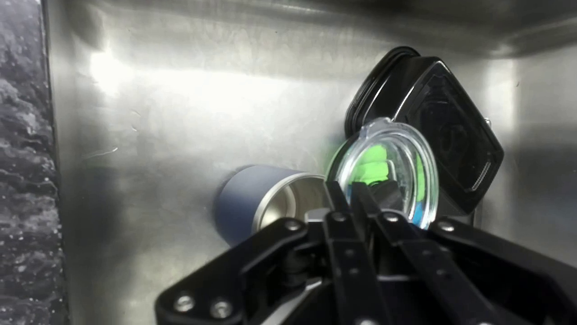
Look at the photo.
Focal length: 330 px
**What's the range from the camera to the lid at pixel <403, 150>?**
The depth is 20.7 cm.

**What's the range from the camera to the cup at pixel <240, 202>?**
The depth is 27.6 cm.

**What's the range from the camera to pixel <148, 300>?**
The depth is 28.9 cm.

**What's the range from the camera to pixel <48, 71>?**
The depth is 13.4 cm.

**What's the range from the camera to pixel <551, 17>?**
The depth is 37.2 cm.

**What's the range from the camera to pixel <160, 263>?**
The depth is 29.2 cm.

